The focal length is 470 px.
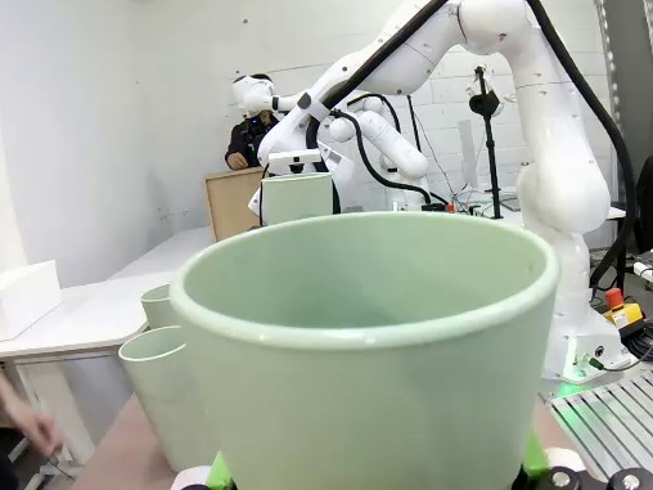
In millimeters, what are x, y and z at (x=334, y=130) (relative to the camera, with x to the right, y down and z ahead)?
(32, -461, 1842)

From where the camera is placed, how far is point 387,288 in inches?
5.19

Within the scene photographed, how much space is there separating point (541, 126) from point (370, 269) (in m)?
0.672

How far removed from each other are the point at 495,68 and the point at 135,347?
3.238 m

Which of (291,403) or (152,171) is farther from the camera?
(152,171)

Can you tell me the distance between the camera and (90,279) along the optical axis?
217.9 cm

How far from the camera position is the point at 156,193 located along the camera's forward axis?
330.8 centimetres

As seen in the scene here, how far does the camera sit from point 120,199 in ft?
8.819

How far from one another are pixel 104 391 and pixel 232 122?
2178 millimetres

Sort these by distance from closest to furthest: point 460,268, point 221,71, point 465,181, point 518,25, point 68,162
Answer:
point 460,268 → point 518,25 → point 68,162 → point 465,181 → point 221,71

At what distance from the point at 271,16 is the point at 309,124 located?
2.922 m

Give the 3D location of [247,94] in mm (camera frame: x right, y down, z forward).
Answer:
(-346, -658, 1949)

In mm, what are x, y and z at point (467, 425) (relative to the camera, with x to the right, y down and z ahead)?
(23, 29, 69)

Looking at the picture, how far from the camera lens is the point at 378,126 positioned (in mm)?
1861

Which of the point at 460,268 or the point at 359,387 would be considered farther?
the point at 460,268

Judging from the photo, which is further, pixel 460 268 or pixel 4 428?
pixel 4 428

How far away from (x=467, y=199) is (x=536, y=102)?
204.6cm

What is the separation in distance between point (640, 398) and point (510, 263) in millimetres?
801

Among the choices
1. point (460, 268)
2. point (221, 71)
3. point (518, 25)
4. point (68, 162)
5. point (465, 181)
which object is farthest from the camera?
point (221, 71)

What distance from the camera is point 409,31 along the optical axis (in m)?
0.665

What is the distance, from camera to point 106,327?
108.3cm

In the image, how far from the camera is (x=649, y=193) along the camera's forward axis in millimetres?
2175

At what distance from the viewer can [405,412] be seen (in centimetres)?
6.6
